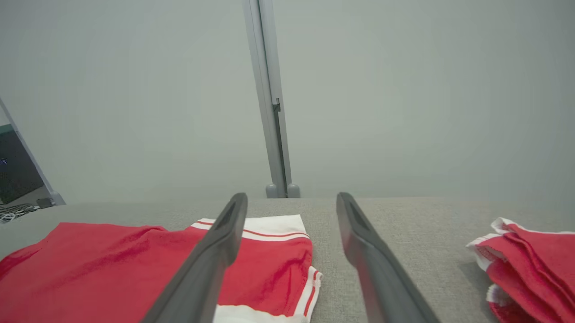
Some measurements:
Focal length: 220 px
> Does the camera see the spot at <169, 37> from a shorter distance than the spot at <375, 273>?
No.
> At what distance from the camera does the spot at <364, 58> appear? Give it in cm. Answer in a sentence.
The camera's distance to the spot at <364, 58> comes out to 53.8 centimetres.
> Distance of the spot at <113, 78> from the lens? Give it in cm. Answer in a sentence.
The camera is separated from the spot at <113, 78> by 67.2 centimetres.
